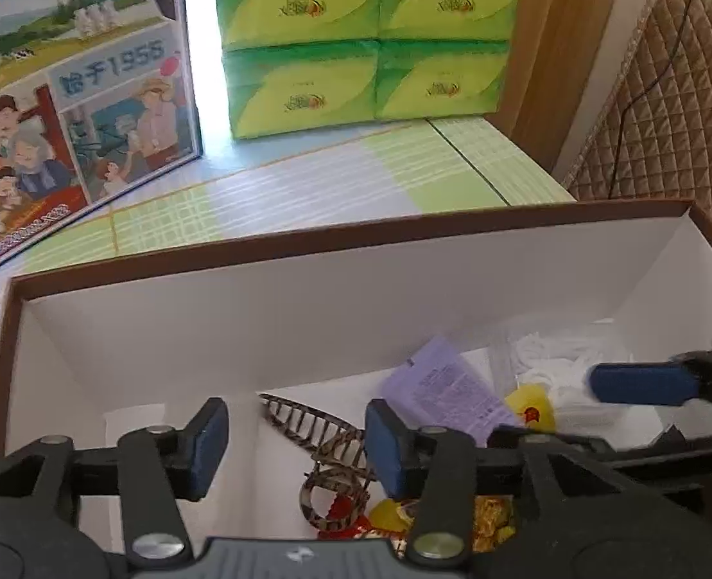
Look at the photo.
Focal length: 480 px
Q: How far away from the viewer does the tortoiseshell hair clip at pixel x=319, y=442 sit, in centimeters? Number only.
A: 23.4
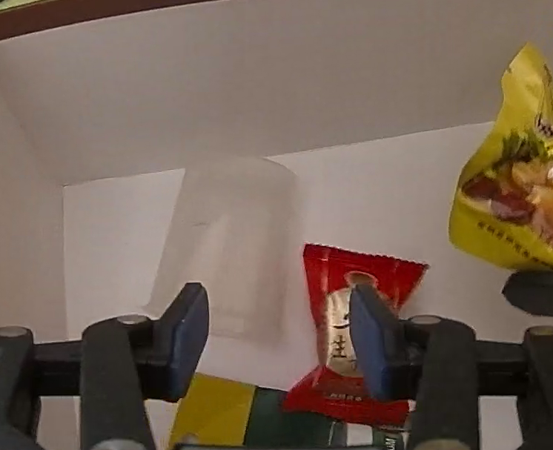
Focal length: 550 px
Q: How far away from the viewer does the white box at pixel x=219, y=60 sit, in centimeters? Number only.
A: 19.8
